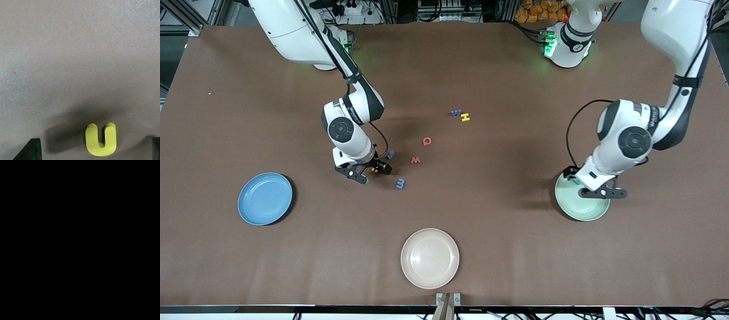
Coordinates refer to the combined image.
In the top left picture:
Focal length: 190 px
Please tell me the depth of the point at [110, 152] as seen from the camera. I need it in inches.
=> roughly 5.7 in
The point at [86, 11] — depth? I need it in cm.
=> roughly 13.7 cm
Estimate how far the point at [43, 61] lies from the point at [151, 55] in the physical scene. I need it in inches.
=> roughly 3.2 in
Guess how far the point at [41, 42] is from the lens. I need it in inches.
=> roughly 5.8 in
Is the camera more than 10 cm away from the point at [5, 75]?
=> yep
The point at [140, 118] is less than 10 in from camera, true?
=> yep
